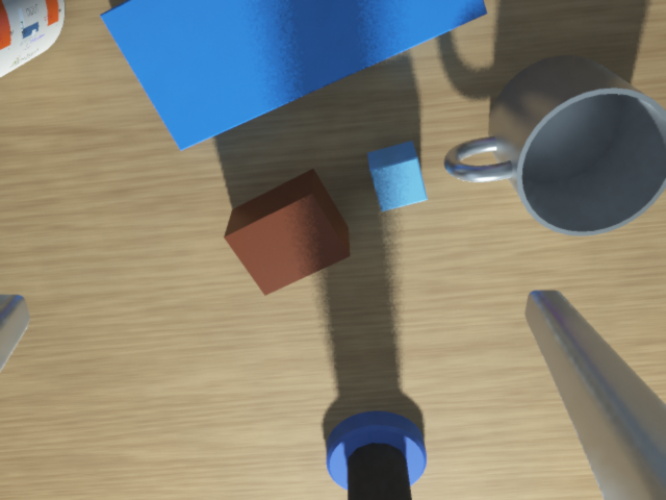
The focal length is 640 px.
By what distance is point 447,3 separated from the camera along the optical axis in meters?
0.374

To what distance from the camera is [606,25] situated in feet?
1.324

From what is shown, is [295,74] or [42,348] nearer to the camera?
[295,74]

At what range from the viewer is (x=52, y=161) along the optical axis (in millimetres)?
447

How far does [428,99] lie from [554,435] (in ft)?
1.110

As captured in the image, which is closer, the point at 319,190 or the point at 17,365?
the point at 319,190

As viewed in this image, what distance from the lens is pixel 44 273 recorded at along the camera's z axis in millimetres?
493

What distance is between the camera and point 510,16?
0.401m

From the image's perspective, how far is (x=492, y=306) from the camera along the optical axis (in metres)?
0.510

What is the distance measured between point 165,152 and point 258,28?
0.115 metres

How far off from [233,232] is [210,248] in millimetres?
61

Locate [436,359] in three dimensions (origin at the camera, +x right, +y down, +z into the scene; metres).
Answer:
(0.087, 0.092, 0.536)

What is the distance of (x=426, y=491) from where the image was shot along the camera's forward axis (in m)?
0.616

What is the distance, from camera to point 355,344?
0.528m

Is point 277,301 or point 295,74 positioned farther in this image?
point 277,301

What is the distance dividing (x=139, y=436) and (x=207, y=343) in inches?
5.03

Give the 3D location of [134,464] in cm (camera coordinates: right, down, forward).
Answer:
(-18.4, 19.9, 59.6)
